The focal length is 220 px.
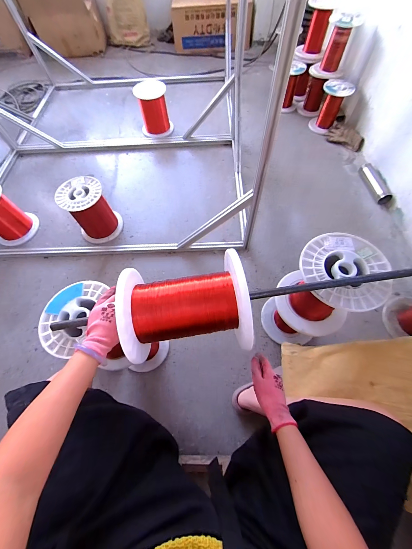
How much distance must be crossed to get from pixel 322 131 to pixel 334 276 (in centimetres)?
133.4

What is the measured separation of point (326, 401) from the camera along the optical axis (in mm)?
483

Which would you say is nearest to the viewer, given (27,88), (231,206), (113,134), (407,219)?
(231,206)

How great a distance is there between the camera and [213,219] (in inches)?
34.88

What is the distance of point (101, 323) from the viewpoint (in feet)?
1.420

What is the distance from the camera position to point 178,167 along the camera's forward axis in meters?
1.341

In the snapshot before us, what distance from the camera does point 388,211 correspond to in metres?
1.101

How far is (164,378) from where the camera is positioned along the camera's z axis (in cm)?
82.5

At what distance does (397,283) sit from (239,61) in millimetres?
1282

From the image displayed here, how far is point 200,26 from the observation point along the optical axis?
1825 mm

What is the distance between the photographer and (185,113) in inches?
64.34

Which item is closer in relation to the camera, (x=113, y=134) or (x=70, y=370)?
(x=70, y=370)

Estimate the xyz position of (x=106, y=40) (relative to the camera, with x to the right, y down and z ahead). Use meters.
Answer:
(-0.884, -2.076, 1.966)

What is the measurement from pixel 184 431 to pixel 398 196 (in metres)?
1.375

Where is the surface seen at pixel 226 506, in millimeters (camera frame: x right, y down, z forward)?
(36, 403, 385)

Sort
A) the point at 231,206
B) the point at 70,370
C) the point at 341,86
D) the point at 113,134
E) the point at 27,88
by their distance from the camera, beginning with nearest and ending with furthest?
the point at 70,370 → the point at 231,206 → the point at 341,86 → the point at 113,134 → the point at 27,88

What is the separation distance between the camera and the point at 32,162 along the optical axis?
1.375 metres

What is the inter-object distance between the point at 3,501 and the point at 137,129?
180.1 centimetres

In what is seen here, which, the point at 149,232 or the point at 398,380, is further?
the point at 149,232

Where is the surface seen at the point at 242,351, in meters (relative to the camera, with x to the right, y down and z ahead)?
(0.137, 0.290, 0.831)

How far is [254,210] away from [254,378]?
1.900 feet

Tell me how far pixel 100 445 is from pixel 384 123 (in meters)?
1.718
